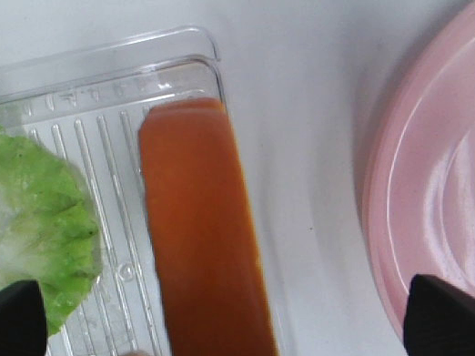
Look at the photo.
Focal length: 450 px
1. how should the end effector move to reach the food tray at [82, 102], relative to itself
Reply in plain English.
Your fingertips get to the food tray if you move the hand 65 mm to the left, 36 mm up and 112 mm forward.
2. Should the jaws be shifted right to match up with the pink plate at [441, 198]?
yes
